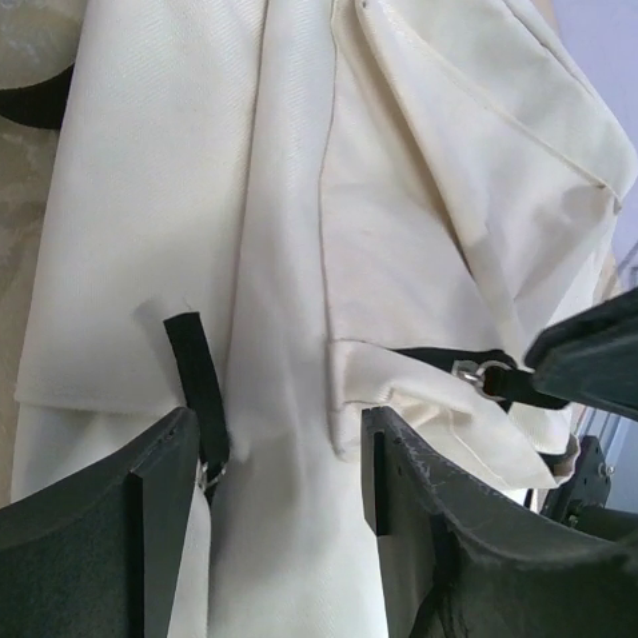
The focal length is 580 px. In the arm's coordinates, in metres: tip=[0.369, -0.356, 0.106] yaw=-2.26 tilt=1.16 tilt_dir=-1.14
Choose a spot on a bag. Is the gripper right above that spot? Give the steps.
Bag: at (183, 198)
Where the gripper would land: (119, 413)
Gap right in the image ≈ -0.011 m (measured in the arm's xy plane; from this camera angle, the point appears right of the landing spot)
Gap up in the image ≈ 0.066 m
Image right, in the arm's axes = (cos(yaw), sin(yaw)) = (cos(-2.26), sin(-2.26)) = (-0.636, -0.772)
Image up, in the arm's axes = (-sin(yaw), cos(yaw)) = (0.772, -0.636)
Move = gap right × image right + gap up × image up = -0.011 × (-0.636, -0.772) + 0.066 × (0.772, -0.636) = (0.058, -0.033) m
Goal = tip + move = (0.369, -0.356) + (0.058, -0.033) = (0.427, -0.389) m
Distance to move = √(0.058² + (-0.033)²) = 0.067 m
Lined up (within 0.02 m)? 0.067 ≥ 0.02, so no
